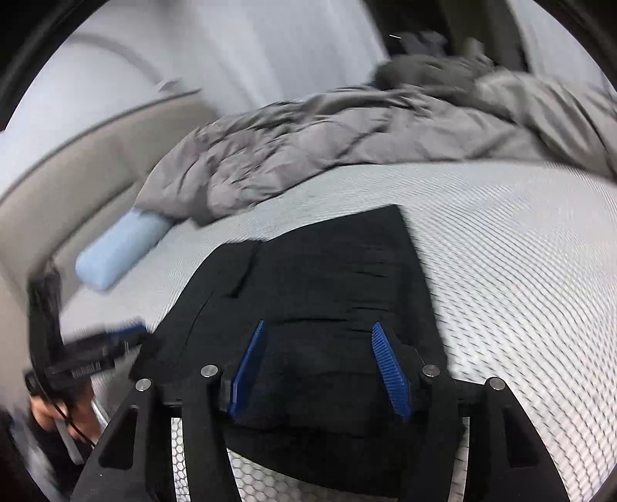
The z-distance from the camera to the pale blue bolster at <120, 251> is 627 millimetres.
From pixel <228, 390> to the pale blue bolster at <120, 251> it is 869 millimetres.
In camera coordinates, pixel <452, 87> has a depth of 378 millimetres.
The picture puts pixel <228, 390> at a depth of 67 millimetres.
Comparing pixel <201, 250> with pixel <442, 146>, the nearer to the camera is pixel <442, 146>.
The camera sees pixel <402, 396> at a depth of 66 millimetres.
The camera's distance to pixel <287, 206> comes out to 497 millimetres.
